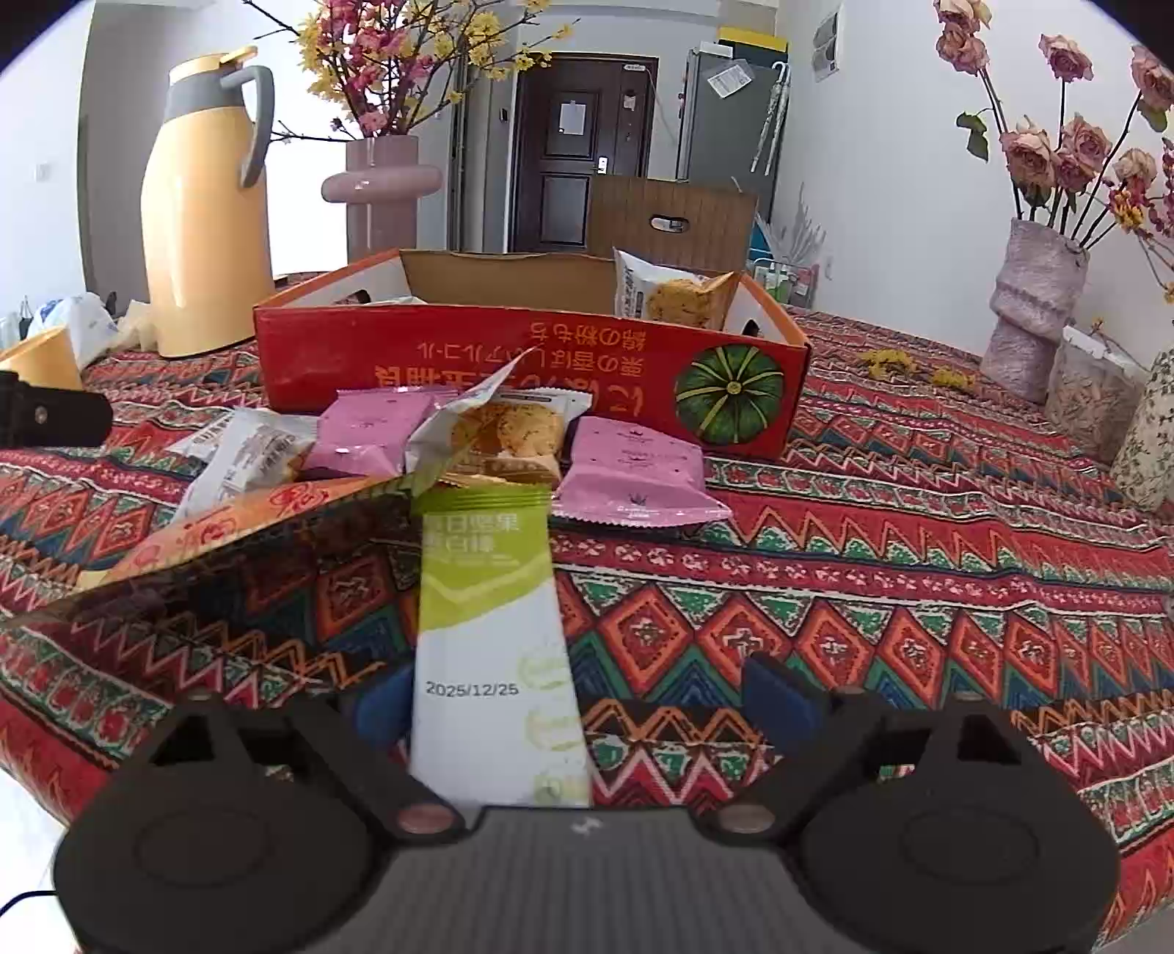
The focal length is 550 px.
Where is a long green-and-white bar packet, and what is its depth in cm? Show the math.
Pixel: (492, 624)
Edges: (417, 645), (566, 645)
Span in pixels = 566 − 417 = 149 px
Actual span ≈ 3.8 cm
Distance from the camera = focal length × actual span ÷ span in pixels = 550 × 3.8 ÷ 149 = 14.0 cm
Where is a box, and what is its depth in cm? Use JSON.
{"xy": [478, 360], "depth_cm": 27.5}
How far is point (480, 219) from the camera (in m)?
3.371
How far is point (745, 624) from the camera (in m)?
0.190
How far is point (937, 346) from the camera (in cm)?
66.7
